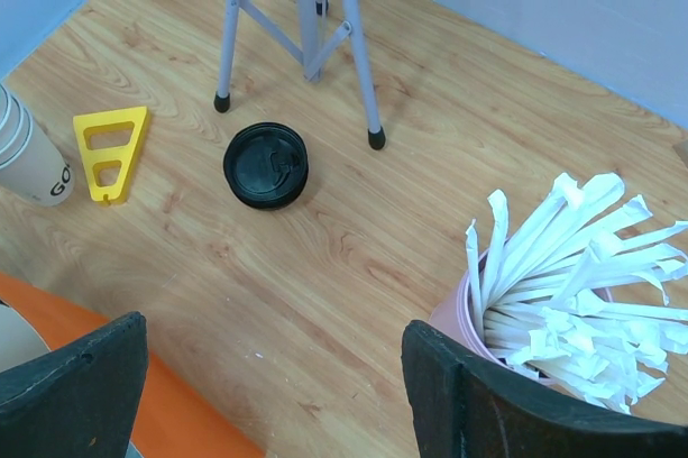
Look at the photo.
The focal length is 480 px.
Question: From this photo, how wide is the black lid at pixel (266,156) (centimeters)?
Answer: 9.3

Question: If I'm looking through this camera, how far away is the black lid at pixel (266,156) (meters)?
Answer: 0.537

